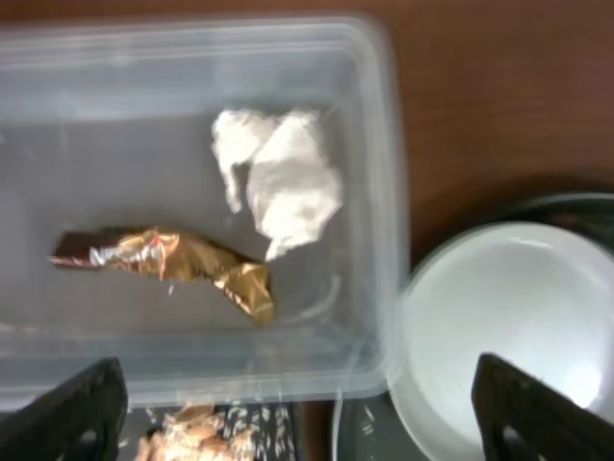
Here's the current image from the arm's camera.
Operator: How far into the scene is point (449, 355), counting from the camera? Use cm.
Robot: Its depth is about 30.4 cm.
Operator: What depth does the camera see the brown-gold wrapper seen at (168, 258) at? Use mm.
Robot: The depth is 277 mm.
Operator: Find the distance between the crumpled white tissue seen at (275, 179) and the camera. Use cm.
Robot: Close to 26.7 cm.
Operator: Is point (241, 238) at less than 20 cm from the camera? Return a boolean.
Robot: False
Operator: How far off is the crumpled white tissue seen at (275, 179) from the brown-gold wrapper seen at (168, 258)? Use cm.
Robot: approx 8.9 cm
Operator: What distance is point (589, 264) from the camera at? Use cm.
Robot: Around 29.1 cm.
